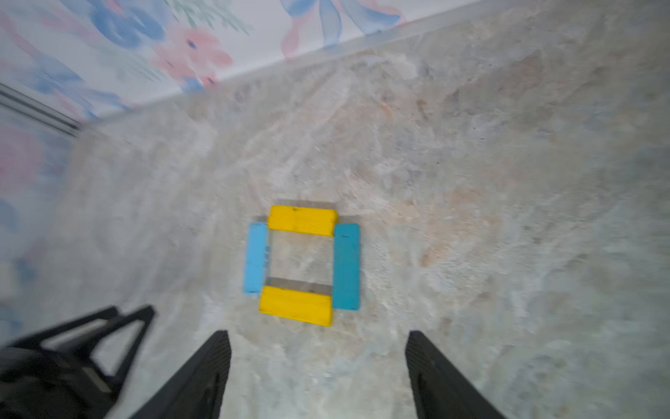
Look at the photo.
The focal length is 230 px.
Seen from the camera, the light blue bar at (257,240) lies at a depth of 31.2 cm.
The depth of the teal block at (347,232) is 27.6 cm.
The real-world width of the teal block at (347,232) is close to 2.9 cm.
